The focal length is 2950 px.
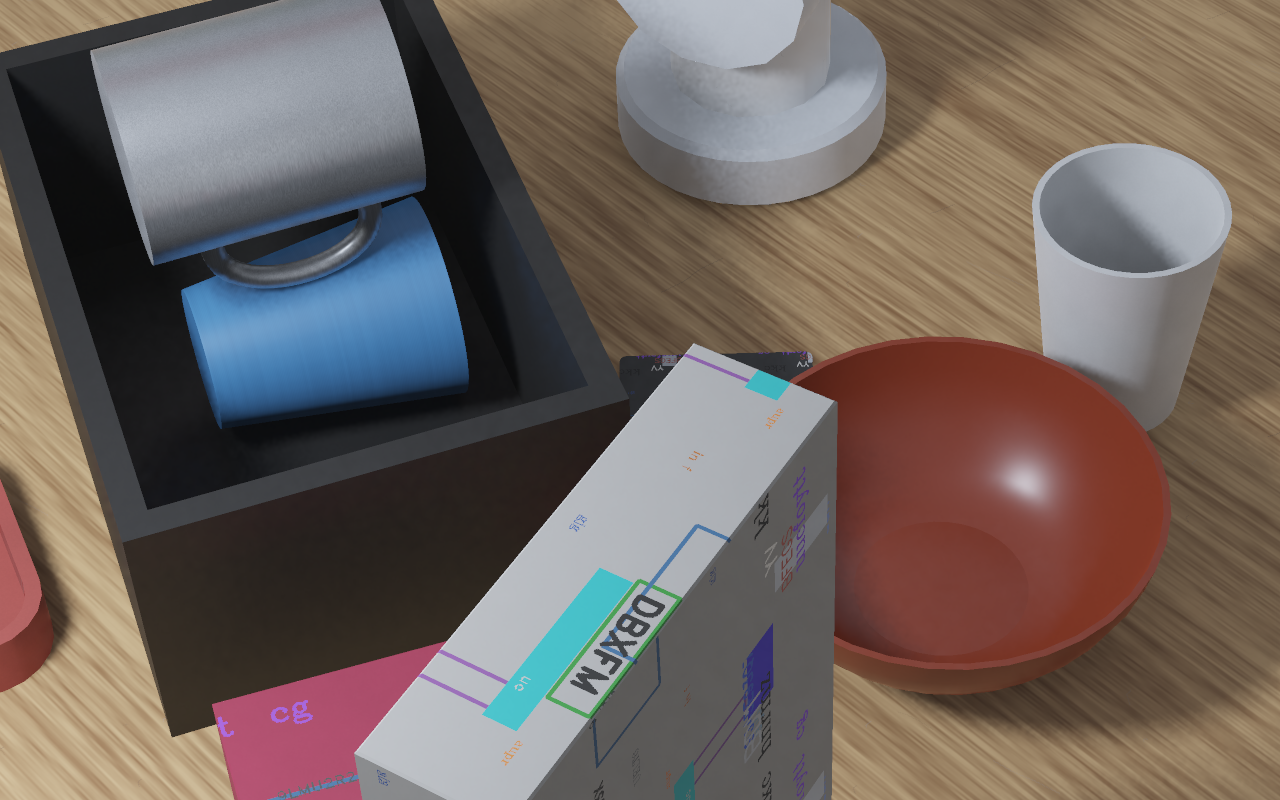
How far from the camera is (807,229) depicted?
1373 mm

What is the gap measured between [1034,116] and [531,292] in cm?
33.2

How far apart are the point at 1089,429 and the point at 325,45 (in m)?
0.35

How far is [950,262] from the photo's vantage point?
4.442 feet

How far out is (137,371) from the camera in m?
1.32

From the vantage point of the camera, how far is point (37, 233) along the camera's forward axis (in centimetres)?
121.4

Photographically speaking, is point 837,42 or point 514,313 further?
point 837,42

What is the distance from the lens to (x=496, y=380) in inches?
51.54

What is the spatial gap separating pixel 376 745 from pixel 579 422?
0.33 m

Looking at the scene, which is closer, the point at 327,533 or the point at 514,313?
the point at 327,533

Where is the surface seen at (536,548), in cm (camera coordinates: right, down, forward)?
(-3.0, 4.4, 86.6)

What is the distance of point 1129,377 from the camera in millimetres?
1242

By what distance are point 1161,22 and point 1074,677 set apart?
41.8 cm

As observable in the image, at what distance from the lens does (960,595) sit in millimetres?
1213

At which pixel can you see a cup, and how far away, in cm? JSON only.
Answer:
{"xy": [1129, 233], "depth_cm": 127.1}

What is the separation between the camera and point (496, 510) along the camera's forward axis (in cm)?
115.5

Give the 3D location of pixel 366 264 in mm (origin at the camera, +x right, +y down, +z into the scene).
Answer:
(-115, -57, 1243)

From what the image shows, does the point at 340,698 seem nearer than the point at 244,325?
Yes
